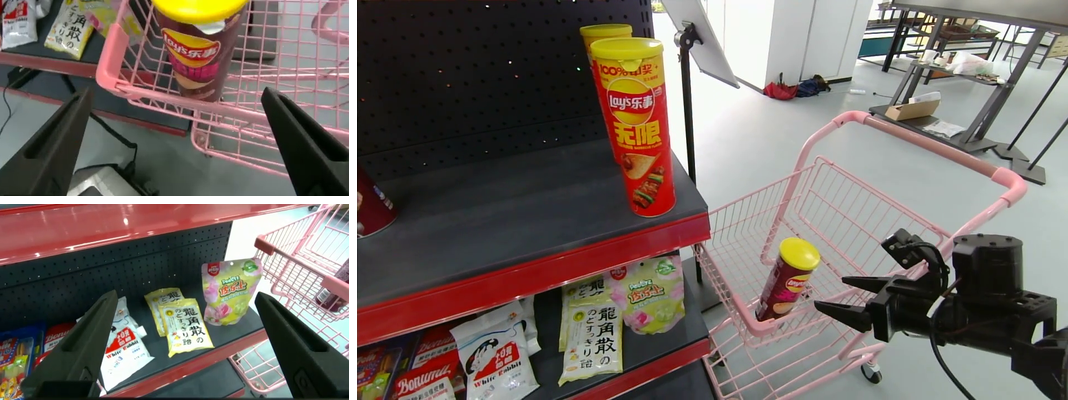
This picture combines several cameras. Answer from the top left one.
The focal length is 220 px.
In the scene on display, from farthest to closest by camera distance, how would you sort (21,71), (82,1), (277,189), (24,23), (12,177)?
(21,71) → (277,189) → (24,23) → (82,1) → (12,177)

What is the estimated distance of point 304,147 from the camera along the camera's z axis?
0.090 m

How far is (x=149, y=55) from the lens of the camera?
48.2 centimetres

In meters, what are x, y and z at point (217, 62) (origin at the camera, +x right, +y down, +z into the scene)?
(0.036, -0.030, 0.193)

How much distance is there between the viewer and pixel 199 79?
0.224 metres

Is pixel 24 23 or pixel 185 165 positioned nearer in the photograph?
pixel 24 23

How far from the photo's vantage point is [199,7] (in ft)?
0.413

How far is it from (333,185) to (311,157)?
0.041 feet

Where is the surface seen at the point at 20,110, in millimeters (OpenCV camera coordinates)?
(-886, 70, 1206)

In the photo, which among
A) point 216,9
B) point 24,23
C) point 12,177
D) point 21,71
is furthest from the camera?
point 21,71

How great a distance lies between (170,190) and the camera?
0.895m

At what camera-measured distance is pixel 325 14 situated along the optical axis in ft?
1.704

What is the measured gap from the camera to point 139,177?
94.5cm

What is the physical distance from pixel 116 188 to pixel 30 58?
0.484 metres

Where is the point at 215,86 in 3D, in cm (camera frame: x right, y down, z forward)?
(4.5, -1.2, 25.4)

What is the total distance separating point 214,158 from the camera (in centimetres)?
88.3

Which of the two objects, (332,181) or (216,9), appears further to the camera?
(216,9)

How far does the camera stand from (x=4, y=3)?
24.06 inches

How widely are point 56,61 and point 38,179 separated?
0.577 metres

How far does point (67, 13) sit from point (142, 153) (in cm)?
63.1

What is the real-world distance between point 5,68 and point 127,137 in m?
0.816

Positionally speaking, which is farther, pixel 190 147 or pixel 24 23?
pixel 190 147

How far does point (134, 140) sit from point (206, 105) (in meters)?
0.832
